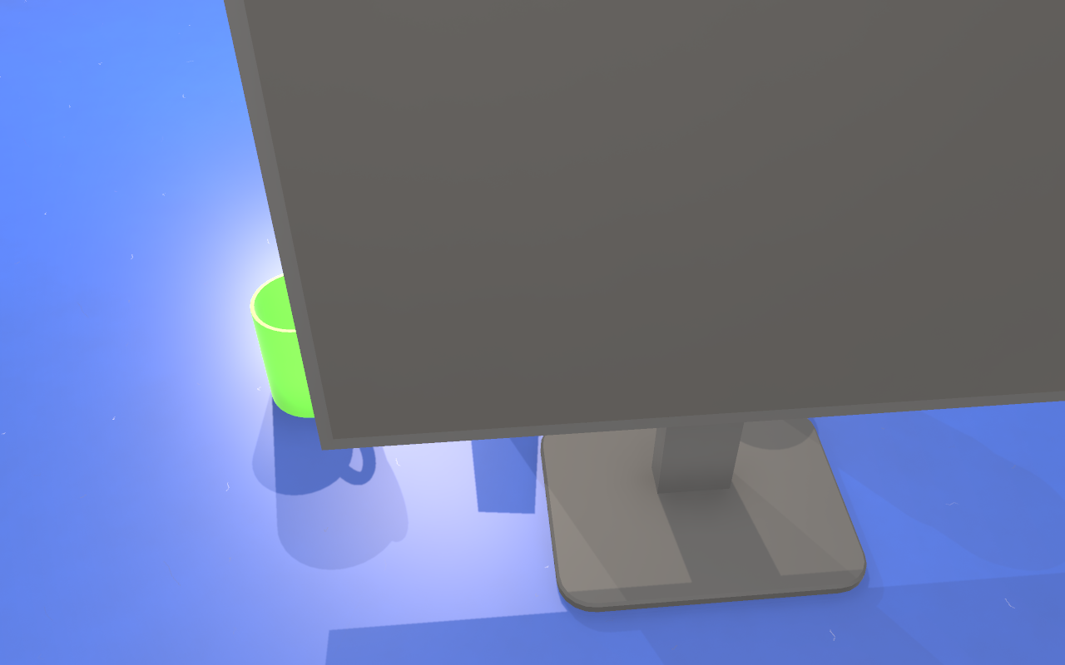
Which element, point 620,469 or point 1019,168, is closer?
point 1019,168

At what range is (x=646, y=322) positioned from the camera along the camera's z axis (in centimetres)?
61.7

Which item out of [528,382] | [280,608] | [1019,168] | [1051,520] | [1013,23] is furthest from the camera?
[1051,520]

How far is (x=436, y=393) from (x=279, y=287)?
23.0 cm

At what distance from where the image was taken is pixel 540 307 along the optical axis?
601mm

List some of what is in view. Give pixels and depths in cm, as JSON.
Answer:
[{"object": "monitor", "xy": [665, 249], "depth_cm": 57.9}]

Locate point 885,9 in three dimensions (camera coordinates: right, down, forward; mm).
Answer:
(171, -157, 489)

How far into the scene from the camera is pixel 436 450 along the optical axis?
2.608ft

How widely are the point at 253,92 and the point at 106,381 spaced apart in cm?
45.4

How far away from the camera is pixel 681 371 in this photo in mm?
649

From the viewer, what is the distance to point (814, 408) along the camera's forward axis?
68.7 cm

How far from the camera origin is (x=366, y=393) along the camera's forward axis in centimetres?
63.8

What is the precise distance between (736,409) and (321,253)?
0.298 m

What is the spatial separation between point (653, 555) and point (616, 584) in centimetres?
3.6

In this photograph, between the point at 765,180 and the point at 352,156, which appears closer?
the point at 352,156

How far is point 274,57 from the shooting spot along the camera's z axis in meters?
0.478

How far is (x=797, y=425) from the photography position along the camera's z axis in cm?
80.2

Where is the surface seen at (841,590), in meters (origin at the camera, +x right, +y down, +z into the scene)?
(0.214, 0.179, 0.697)
